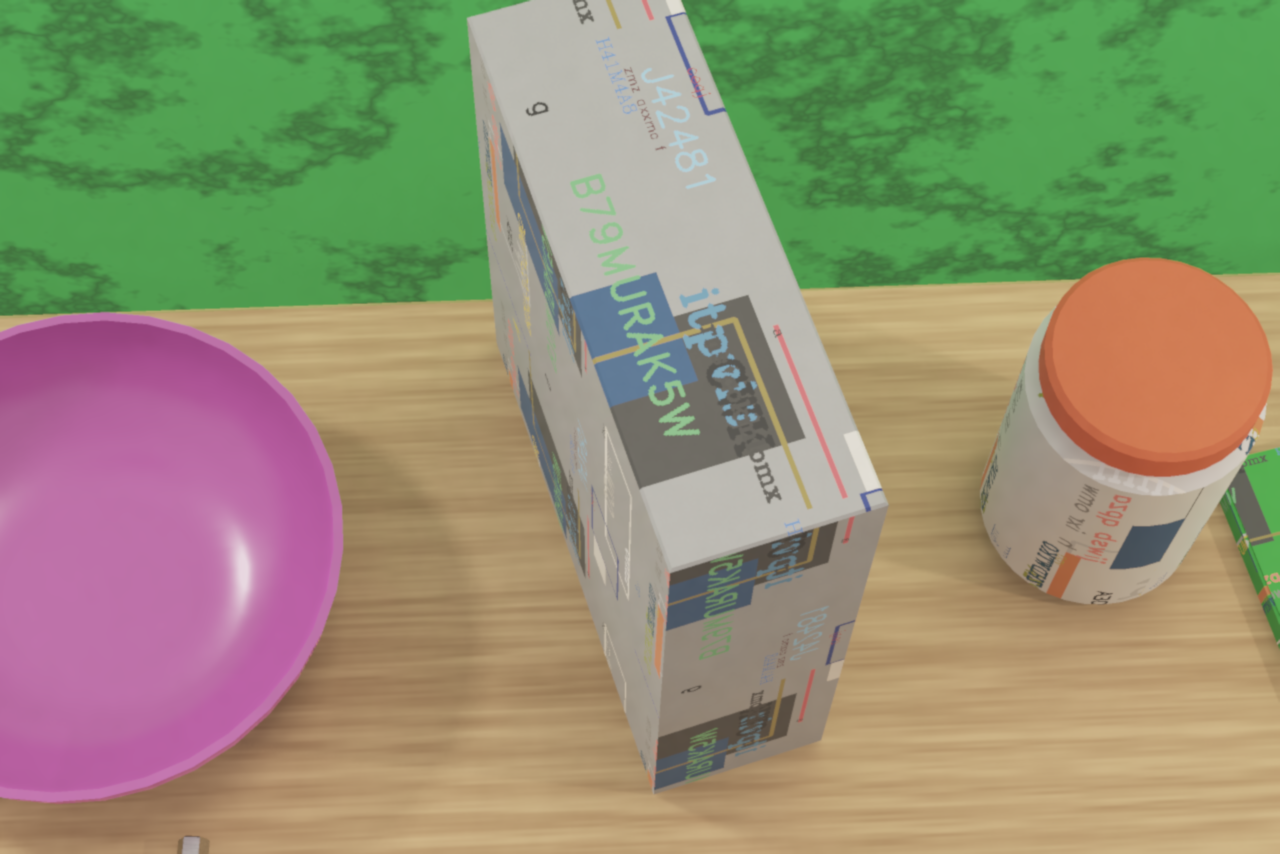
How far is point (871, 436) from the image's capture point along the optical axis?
2.641ft

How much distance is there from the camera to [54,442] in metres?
0.789

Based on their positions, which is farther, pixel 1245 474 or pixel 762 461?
pixel 1245 474

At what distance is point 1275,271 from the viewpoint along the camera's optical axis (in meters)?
1.291

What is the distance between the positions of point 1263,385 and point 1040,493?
0.078 m

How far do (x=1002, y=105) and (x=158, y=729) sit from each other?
1.835 ft

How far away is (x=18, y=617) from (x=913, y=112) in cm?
53.5

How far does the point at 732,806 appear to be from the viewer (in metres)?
0.749

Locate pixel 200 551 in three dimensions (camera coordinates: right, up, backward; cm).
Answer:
(-14.7, -4.2, -77.9)

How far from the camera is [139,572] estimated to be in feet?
2.545

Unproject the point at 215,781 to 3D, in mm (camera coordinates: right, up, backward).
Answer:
(-137, -114, -750)

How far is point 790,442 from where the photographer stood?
0.585 meters

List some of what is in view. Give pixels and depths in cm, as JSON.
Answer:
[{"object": "box", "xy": [669, 382], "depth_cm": 59.2}]

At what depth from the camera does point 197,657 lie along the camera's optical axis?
2.504 ft

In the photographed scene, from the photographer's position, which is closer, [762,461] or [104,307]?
[762,461]

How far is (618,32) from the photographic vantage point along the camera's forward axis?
63.6 cm

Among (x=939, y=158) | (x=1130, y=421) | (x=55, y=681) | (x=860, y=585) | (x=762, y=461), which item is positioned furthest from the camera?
(x=939, y=158)

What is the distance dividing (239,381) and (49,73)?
349mm
